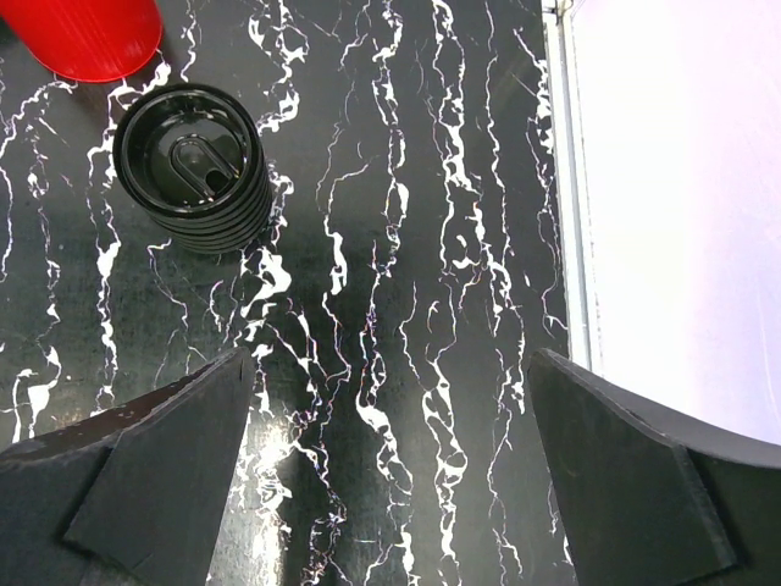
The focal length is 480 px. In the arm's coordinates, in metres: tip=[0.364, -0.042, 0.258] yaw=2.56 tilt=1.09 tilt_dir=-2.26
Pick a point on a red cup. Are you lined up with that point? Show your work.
Red cup: at (95, 42)
Where the gripper would land if lowered straight down: (335, 385)
Offset right in the image ≈ -0.184 m
Offset up in the image ≈ 0.247 m
Image right, in the arm's axes = (cos(yaw), sin(yaw)) = (cos(2.56), sin(2.56)) = (-0.836, 0.549)
Image up, in the arm's axes = (-sin(yaw), cos(yaw)) = (-0.549, -0.836)
Move = offset right × image right + offset up × image up = -0.184 × (-0.836, 0.549) + 0.247 × (-0.549, -0.836) = (0.018, -0.308) m
Goal = tip + move = (0.364, -0.042) + (0.018, -0.308) = (0.382, -0.350) m
Distance to move = √(0.018² + (-0.308)²) = 0.309 m
Lined up (within 0.02 m)? 0.309 ≥ 0.02, so no
